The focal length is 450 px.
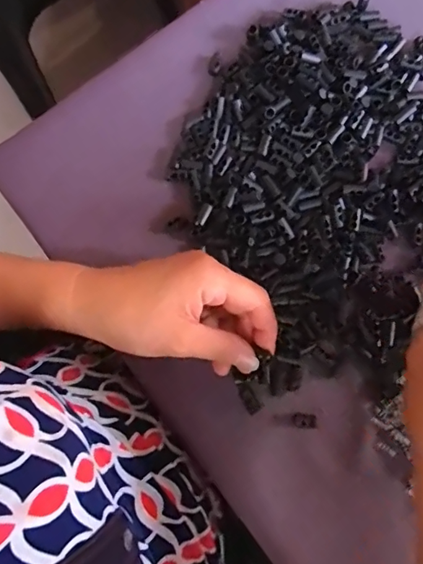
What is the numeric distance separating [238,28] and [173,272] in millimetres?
242

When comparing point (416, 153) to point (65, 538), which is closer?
point (65, 538)

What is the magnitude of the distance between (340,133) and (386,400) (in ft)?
0.675

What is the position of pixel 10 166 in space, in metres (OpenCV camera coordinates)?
(-0.162, -0.095, 0.366)

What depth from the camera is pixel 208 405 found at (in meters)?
0.416

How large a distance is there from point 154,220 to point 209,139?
8.0 cm

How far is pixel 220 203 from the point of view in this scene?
0.347 metres

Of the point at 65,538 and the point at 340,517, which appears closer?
the point at 65,538

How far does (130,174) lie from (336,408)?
24.0cm

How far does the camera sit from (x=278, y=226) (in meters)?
0.341

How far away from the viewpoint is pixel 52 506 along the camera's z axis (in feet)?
0.733

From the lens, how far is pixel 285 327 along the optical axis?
1.104ft

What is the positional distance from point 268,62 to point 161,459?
12.35 inches

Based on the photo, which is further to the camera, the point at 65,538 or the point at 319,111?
the point at 319,111

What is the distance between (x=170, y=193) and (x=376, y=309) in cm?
18.5

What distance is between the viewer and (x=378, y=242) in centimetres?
34.2

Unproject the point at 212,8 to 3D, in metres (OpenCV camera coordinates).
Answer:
(0.001, -0.240, 0.370)

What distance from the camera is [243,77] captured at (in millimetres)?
357

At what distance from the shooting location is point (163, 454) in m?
0.342

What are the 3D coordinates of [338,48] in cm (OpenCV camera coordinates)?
(10.6, -19.5, 35.0)

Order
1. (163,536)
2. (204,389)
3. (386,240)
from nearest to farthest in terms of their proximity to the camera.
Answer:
1. (163,536)
2. (386,240)
3. (204,389)

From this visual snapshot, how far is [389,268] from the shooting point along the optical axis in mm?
342

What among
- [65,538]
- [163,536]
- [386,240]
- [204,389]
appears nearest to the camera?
[65,538]
